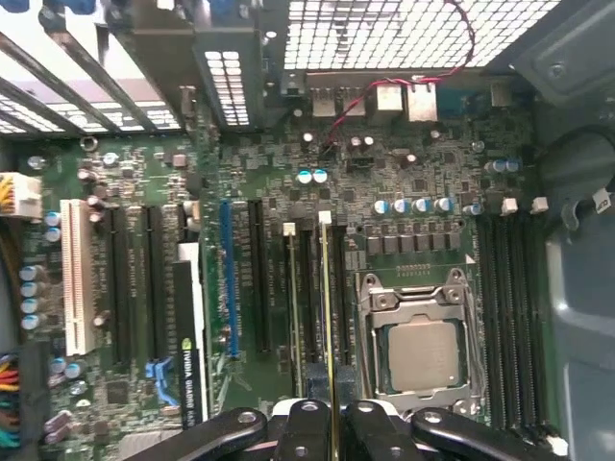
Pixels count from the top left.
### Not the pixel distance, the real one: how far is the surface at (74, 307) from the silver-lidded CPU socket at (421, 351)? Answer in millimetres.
201

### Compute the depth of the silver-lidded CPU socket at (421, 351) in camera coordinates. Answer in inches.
9.1

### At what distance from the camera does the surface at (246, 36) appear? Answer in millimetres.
130

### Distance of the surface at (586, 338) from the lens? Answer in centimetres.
22.4

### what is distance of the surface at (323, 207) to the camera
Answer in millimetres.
235

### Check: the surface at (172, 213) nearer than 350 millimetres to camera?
yes

